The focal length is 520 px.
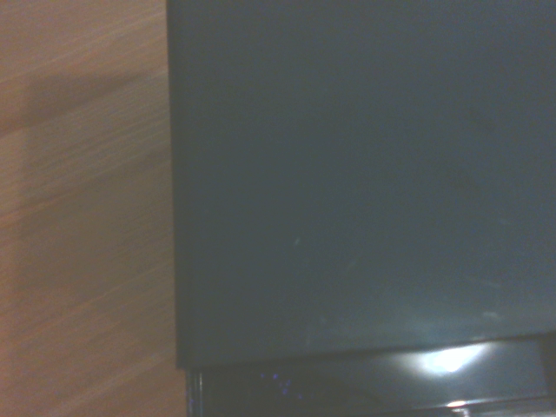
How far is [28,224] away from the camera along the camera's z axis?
0.949 ft

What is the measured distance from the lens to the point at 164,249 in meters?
0.295

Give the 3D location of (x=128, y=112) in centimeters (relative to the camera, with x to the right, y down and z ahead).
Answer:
(-8.8, -6.1, 31.4)

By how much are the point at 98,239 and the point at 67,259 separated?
0.062 ft

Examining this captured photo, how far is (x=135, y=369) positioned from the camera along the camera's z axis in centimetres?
27.5

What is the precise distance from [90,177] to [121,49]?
85 millimetres

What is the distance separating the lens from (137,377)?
27.4cm

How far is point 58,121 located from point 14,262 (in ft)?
0.278

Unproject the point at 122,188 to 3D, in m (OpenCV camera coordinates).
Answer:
(-0.088, -0.015, 0.301)

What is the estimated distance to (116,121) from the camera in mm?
312

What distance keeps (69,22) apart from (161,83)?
69mm

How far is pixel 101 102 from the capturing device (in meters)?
0.314

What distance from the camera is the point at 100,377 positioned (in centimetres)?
27.1

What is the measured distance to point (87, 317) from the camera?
279 millimetres

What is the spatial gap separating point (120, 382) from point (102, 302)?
43 mm

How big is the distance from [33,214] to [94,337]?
0.076 m

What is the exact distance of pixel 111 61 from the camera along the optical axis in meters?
0.323

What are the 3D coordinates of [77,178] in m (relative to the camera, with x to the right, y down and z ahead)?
(-0.112, -0.021, 0.299)
